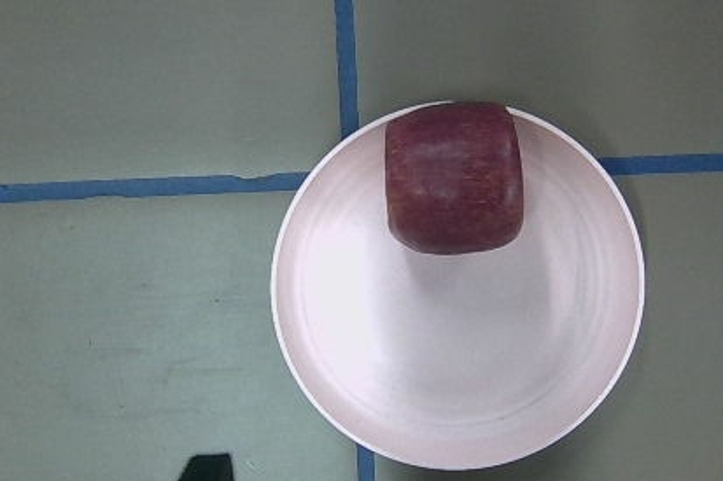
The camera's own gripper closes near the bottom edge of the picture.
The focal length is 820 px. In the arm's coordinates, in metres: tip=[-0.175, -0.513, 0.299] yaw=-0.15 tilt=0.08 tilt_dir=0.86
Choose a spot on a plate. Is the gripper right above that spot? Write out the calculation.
Plate: pixel (450, 362)
Going straight down, the gripper lands at: (431, 273)
Offset right in the picture ≈ 0.010 m
Offset up in the picture ≈ -0.051 m
Picture right, in the arm's axes = (cos(yaw), sin(yaw)) = (cos(-0.15), sin(-0.15)) = (0.989, -0.149)
Picture up, in the arm's axes = (-sin(yaw), cos(yaw)) = (0.149, 0.989)
Move = offset right × picture right + offset up × picture up = 0.010 × (0.989, -0.149) + (-0.051) × (0.149, 0.989) = (0.002, -0.052) m
New position = tip + move = (-0.175, -0.513) + (0.002, -0.052) = (-0.173, -0.565) m
Length of the move = √(0.002² + (-0.052)²) = 0.052 m
Lined up (within 0.02 m)? 0.052 ≥ 0.02, so no
